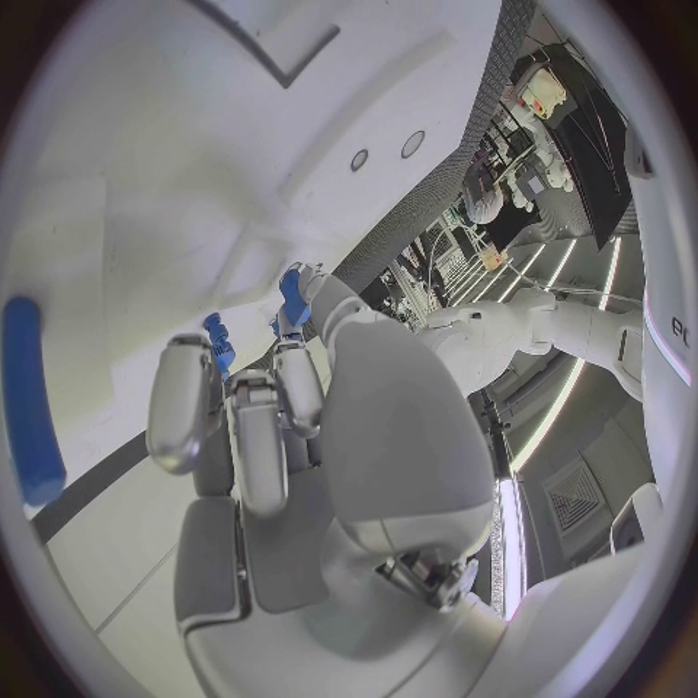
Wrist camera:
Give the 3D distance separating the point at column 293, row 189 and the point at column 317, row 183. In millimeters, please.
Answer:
14mm.
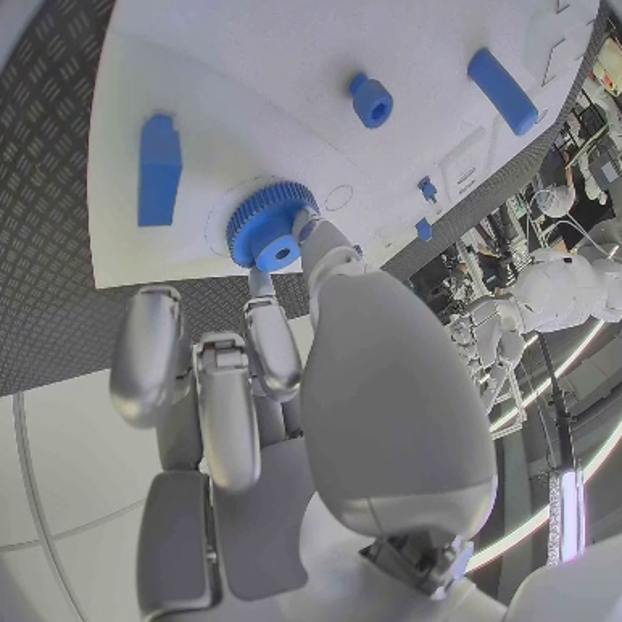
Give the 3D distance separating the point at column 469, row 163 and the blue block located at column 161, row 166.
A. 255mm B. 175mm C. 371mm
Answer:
A
